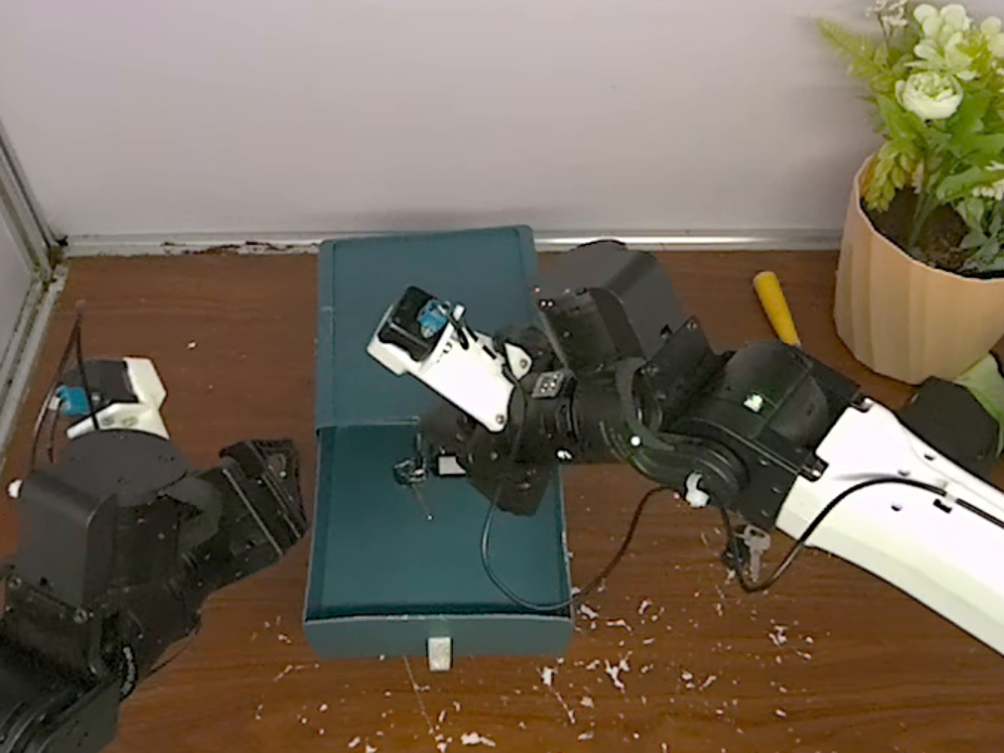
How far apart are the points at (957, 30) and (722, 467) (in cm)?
61.3
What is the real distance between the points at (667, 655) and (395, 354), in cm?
45.2
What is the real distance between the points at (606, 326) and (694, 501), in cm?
9.6
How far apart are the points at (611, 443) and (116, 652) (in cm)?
26.7
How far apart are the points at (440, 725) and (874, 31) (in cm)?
71.3
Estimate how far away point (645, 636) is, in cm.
93.6
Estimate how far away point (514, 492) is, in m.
0.637
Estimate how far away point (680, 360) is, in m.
0.548
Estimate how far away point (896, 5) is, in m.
0.950
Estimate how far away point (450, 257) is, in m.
0.918
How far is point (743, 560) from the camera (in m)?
0.980
